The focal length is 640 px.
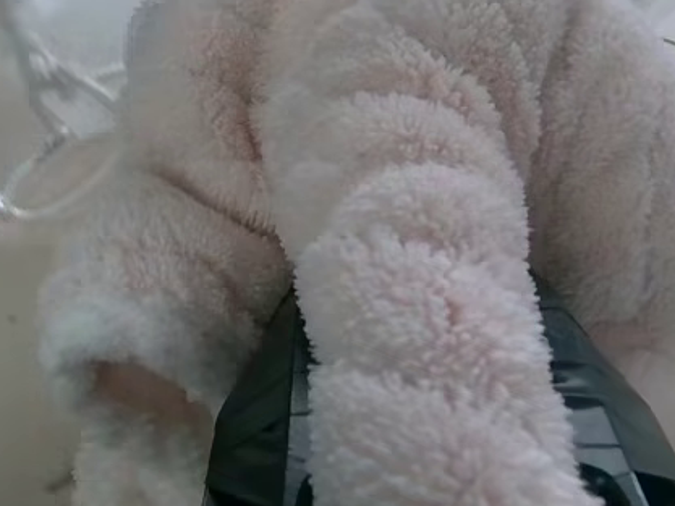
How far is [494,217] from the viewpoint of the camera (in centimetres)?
6.2

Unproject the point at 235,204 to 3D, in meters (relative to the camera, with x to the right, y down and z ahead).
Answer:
(-0.013, -0.006, 0.081)

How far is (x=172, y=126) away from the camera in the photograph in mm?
86

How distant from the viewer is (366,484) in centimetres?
5.3

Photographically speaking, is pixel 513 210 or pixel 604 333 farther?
pixel 604 333

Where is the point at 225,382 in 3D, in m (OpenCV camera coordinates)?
(-0.013, 0.015, 0.076)

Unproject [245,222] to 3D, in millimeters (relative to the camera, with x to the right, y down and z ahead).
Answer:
(-12, -4, 80)

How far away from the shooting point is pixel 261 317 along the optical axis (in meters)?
0.08

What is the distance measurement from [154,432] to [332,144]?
4.2 centimetres

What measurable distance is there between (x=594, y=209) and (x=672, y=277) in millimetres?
14

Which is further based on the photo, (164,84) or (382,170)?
(164,84)

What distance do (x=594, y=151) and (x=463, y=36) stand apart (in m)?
0.02

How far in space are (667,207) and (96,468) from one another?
84 mm

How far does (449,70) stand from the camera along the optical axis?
0.227 feet

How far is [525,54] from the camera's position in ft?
0.24

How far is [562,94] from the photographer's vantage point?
0.08 metres

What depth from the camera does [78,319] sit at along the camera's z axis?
0.235 ft

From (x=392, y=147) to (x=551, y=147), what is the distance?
0.03 metres

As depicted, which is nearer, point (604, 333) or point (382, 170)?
point (382, 170)

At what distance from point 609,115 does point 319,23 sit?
1.50 inches

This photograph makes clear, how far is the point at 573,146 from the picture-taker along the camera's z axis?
81 mm
